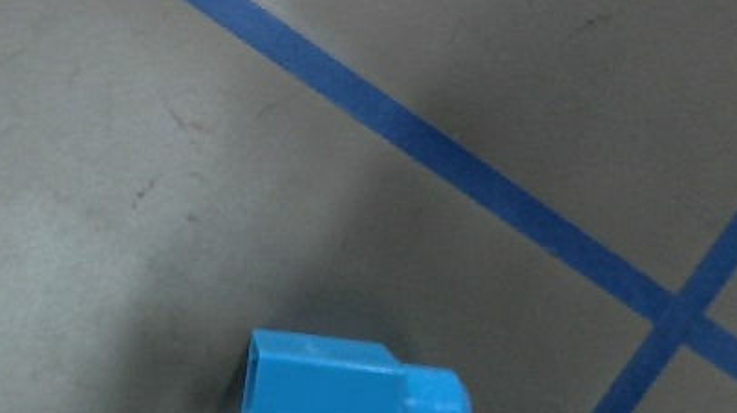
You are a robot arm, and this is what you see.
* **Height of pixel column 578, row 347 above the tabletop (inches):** 0
